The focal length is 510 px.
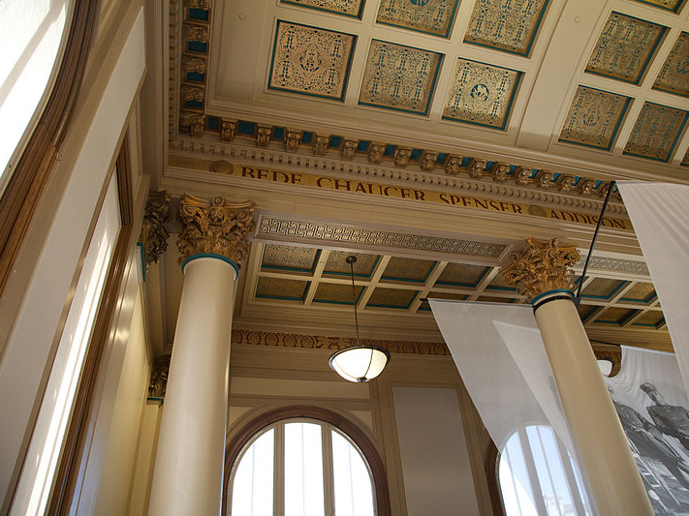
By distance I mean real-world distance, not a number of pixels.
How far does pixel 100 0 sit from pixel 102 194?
2.99ft

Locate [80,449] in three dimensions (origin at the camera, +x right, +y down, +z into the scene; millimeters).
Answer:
(-1575, 1148, 3077)

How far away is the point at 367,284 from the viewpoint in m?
7.28

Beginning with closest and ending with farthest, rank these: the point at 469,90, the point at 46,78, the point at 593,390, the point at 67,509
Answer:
the point at 46,78
the point at 67,509
the point at 593,390
the point at 469,90

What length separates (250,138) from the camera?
5.22m

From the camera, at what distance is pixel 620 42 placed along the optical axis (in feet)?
17.5

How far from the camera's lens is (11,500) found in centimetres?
169

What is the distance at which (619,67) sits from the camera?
215 inches

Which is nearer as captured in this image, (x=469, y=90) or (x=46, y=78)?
(x=46, y=78)

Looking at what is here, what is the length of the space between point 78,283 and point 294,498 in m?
4.94

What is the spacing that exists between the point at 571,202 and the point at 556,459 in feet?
9.64

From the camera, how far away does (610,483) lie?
158 inches

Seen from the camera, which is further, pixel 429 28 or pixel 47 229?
pixel 429 28

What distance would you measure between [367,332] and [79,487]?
17.8 feet

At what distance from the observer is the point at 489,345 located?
481 cm

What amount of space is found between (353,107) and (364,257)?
2.25 metres

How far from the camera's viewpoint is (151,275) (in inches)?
220

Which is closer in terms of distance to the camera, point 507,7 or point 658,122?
point 507,7

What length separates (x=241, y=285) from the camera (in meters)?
7.00

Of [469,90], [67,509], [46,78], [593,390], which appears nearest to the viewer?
[46,78]

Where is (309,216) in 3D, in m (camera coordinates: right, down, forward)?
(-0.35, -0.41, 5.08)

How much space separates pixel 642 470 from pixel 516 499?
2.26 metres

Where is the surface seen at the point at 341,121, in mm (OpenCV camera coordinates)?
(-28, -1390, 5193)
